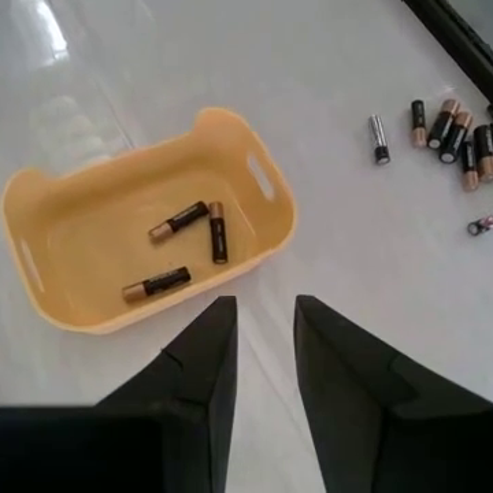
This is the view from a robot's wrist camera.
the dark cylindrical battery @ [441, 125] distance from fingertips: 32.7 centimeters
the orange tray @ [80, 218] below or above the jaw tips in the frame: Above
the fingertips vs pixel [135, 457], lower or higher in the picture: Higher
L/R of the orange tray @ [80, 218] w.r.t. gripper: Left
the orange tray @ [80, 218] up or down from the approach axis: Down
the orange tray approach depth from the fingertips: 18.8 centimeters
